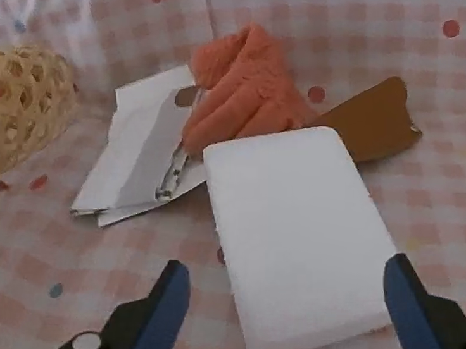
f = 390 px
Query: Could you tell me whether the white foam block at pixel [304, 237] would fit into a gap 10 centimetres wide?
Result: yes
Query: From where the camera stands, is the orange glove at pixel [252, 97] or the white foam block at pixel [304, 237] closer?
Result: the white foam block
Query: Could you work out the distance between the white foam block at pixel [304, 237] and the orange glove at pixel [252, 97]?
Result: 11.9 centimetres
